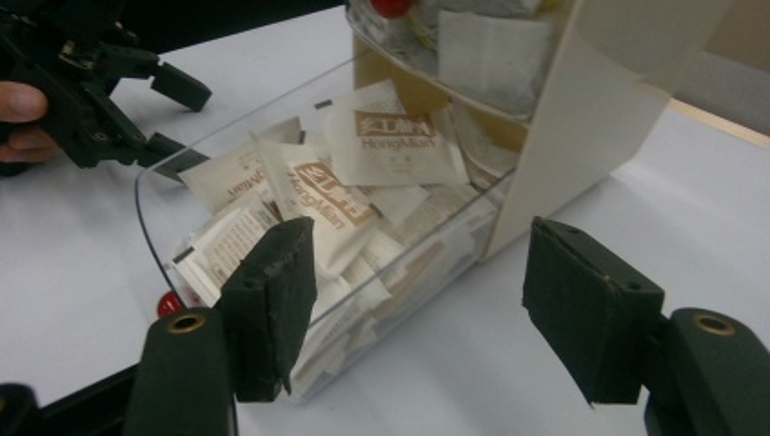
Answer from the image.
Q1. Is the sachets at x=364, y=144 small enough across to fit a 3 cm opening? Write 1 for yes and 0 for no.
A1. 0

